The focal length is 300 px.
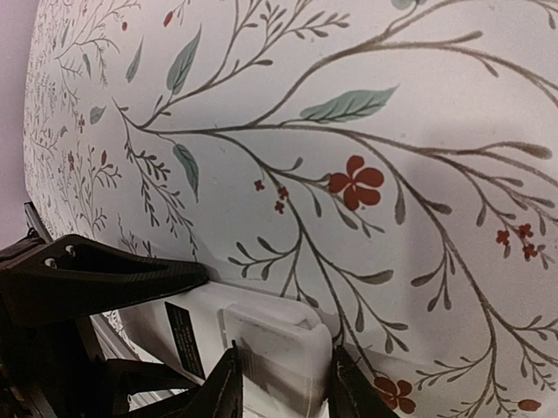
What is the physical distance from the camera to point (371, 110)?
74 millimetres

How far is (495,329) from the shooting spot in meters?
0.06

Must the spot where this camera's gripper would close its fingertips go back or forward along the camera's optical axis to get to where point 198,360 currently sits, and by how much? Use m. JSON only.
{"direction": "forward", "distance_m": 0.020}

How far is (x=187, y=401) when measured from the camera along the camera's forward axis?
0.11 meters

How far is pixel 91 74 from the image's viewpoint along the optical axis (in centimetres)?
17.1

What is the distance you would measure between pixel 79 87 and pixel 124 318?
0.18 meters

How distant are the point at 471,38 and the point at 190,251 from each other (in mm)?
130

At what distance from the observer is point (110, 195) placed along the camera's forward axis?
0.559 feet

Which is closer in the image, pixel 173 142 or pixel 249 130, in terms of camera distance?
pixel 249 130

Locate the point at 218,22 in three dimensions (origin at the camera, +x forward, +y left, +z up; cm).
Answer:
(9.8, 2.4, 7.1)

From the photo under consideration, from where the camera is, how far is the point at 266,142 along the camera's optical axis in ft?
0.31

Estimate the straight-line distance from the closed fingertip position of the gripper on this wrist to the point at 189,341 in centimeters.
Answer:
4.5

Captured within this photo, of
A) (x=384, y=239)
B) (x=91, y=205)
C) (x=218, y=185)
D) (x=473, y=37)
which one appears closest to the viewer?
(x=473, y=37)

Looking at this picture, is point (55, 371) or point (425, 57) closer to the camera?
point (425, 57)

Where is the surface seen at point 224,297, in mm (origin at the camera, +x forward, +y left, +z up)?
(105, 21, -33)

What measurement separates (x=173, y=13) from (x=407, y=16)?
4.11 inches

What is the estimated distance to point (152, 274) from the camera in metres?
0.10

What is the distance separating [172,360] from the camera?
0.417ft

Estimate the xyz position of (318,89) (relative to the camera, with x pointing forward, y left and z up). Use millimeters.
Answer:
(81, -11, 34)

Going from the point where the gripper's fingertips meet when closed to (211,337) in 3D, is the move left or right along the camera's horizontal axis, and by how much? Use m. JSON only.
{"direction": "left", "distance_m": 0.028}

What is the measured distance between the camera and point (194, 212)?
0.12m

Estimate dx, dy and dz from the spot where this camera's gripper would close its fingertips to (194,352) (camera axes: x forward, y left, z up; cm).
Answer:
(1.9, 3.8, -0.9)

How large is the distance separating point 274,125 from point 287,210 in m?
0.03

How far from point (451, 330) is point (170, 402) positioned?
120mm

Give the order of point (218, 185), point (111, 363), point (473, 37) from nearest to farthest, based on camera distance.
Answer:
point (473, 37), point (218, 185), point (111, 363)

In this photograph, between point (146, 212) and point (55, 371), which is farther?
point (146, 212)

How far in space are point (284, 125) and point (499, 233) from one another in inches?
2.71
